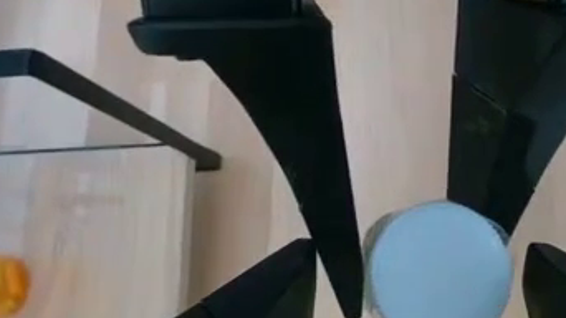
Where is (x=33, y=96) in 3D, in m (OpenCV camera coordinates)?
(-0.185, -0.046, 0.442)

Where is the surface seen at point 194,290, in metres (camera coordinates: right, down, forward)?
(-0.057, 0.088, 0.369)

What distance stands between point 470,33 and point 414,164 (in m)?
0.23

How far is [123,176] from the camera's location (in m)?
0.35

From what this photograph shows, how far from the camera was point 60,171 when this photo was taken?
366mm

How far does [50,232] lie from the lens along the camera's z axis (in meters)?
0.36

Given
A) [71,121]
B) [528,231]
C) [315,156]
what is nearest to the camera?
[315,156]

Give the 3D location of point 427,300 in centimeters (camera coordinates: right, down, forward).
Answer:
(2.7, 2.6, 9.6)

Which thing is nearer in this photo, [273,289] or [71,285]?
[273,289]

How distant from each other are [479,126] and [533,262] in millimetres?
37

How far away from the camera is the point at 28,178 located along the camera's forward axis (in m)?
0.37

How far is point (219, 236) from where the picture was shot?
0.37 m

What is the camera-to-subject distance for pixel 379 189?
353 millimetres

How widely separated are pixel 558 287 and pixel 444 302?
0.02 metres

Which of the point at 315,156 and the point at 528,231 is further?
the point at 528,231

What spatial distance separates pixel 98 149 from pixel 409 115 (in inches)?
7.99

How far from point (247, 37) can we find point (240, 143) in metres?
0.30

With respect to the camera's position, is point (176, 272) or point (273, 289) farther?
point (176, 272)

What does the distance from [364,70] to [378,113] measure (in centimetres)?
3.4

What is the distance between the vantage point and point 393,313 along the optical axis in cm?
9.7

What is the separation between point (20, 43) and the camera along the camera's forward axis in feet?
1.51

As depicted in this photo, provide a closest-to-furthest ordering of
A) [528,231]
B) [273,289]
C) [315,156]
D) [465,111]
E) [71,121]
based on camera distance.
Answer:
1. [273,289]
2. [315,156]
3. [465,111]
4. [528,231]
5. [71,121]

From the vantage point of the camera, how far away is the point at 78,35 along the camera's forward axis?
447 mm
